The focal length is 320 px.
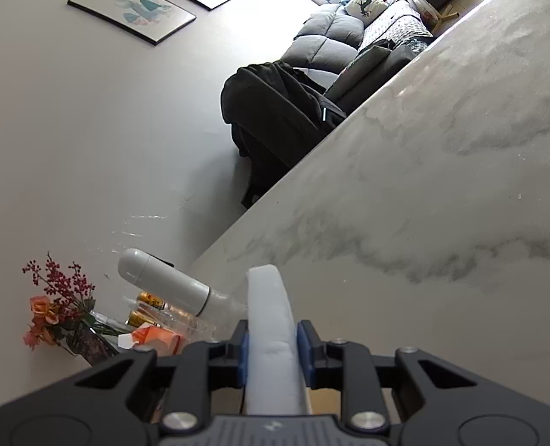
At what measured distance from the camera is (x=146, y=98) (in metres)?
1.311

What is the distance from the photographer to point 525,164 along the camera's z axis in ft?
0.488

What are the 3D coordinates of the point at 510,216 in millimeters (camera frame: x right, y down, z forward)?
(132, -7, 145)

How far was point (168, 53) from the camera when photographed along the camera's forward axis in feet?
4.936

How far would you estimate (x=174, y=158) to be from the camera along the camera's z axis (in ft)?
4.156

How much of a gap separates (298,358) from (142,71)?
163.0cm

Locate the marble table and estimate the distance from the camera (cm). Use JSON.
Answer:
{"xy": [459, 220], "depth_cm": 18.0}

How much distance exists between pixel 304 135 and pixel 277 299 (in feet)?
2.981

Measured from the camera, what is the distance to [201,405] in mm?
59

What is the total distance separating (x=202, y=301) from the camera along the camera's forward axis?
0.584 m

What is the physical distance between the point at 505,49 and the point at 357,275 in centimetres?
25.3

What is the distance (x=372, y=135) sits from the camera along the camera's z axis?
355mm

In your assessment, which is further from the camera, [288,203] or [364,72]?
[364,72]

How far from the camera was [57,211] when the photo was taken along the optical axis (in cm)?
91.5

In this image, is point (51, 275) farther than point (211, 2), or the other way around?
point (211, 2)

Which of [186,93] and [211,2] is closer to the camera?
[186,93]

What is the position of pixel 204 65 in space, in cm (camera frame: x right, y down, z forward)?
(-39.1, -88.6, 160.9)

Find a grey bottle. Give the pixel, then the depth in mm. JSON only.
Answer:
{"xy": [162, 281], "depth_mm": 560}

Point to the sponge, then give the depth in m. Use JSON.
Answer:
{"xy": [273, 340], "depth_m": 0.114}

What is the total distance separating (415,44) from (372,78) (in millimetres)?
537
